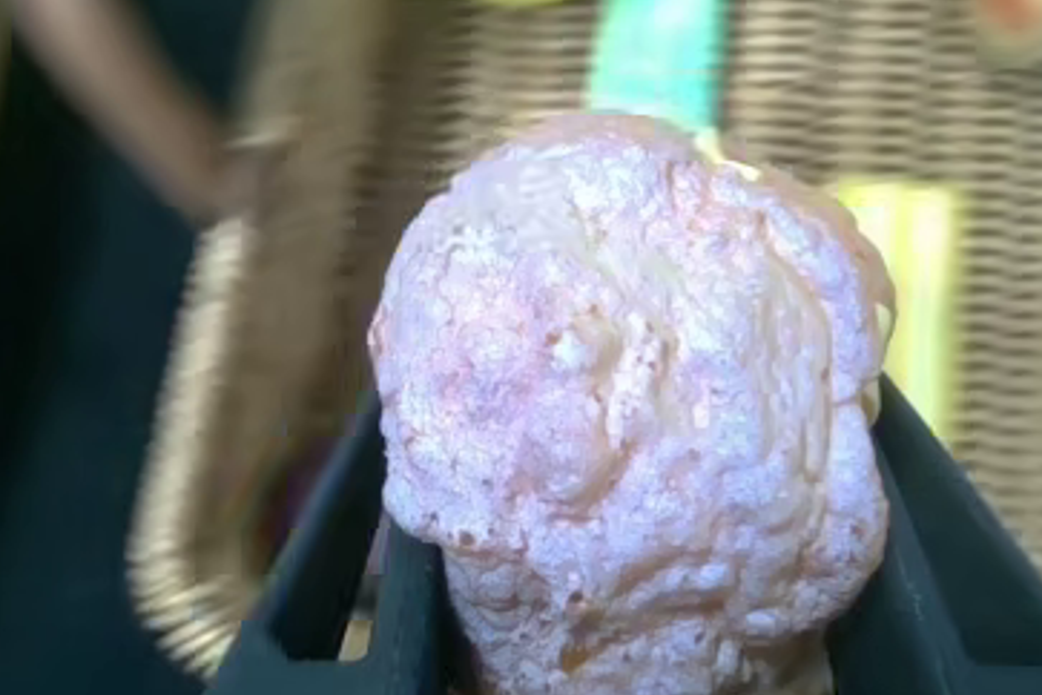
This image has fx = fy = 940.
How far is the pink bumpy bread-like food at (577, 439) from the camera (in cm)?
8.6
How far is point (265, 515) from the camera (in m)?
0.199
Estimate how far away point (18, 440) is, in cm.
24.7
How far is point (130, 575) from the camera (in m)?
0.242
